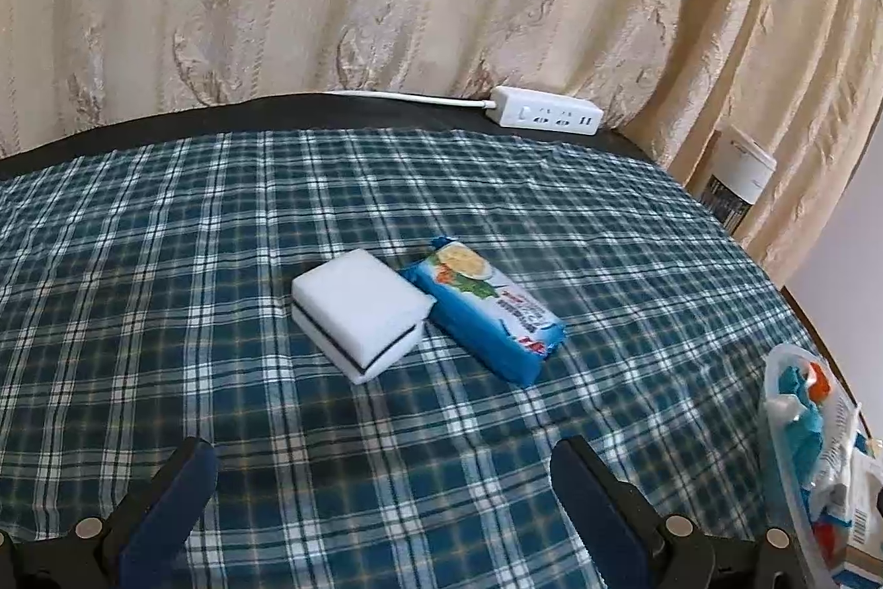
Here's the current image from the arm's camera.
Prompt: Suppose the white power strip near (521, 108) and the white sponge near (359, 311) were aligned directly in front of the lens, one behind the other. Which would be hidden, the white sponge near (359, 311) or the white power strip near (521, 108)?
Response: the white power strip

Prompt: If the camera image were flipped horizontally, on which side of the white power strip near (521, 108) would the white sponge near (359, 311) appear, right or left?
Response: right

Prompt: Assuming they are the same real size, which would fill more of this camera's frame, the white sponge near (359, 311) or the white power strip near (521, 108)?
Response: the white sponge

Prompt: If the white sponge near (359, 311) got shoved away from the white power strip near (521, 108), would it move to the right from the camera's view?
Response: no

